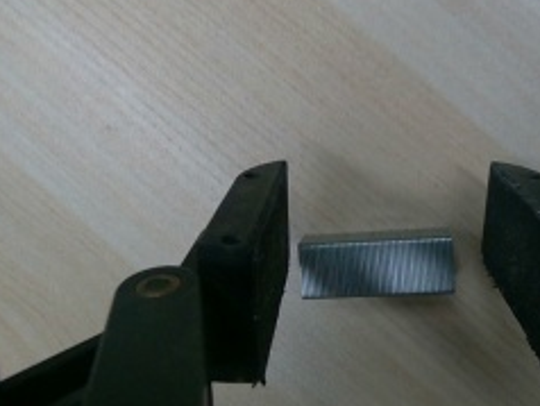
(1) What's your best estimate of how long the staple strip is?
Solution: Maybe 33mm.
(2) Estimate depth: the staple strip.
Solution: Depth: 107mm.
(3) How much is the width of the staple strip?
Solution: About 14mm.
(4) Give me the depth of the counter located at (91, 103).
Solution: Estimated at 122mm.
